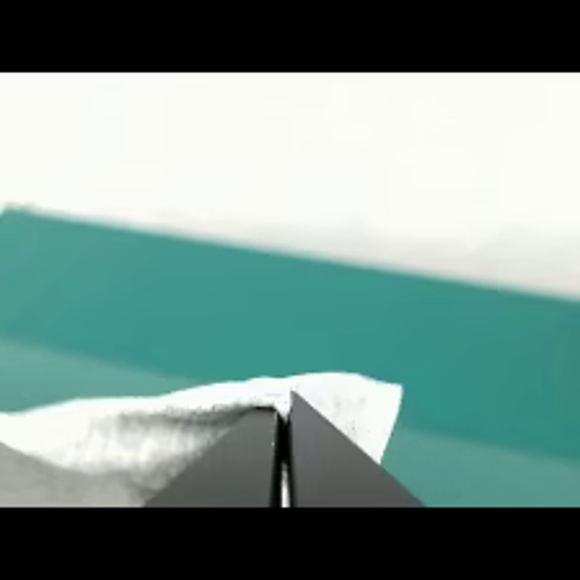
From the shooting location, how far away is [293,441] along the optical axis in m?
0.14

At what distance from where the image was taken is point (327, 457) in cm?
12.2

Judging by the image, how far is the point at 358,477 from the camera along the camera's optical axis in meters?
0.11

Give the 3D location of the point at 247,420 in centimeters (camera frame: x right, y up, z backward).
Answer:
(-0.1, -2.4, -14.1)

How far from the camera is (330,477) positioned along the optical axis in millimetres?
113

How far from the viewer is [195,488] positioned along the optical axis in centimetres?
11.0

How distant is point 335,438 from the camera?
0.13 metres

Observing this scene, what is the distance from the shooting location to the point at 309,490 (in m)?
0.11

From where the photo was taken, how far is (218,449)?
0.13m

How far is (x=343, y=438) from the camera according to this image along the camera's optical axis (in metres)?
0.13
